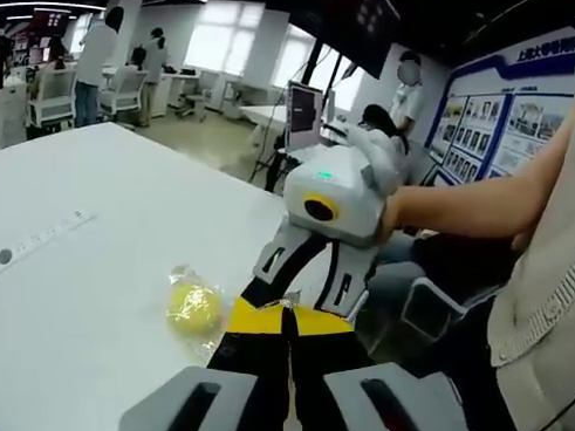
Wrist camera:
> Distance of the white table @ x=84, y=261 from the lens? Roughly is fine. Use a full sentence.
The distance from the camera to the white table @ x=84, y=261 comes out to 0.3 metres.
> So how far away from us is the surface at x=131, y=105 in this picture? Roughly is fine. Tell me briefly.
The surface at x=131, y=105 sits 2.4 metres from the camera.
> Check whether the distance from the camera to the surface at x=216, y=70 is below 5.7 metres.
yes
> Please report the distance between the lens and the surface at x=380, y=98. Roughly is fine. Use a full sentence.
From the viewpoint of this photo, the surface at x=380, y=98 is 4.0 metres away.
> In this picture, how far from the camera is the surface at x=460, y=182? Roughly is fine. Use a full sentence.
In this image, the depth of the surface at x=460, y=182 is roughly 2.3 metres.
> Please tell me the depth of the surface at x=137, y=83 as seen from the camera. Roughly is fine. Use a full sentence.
The camera sees the surface at x=137, y=83 at a depth of 2.3 metres.
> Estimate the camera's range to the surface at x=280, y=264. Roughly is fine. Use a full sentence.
Measured from the camera, the surface at x=280, y=264 is 0.2 metres away.
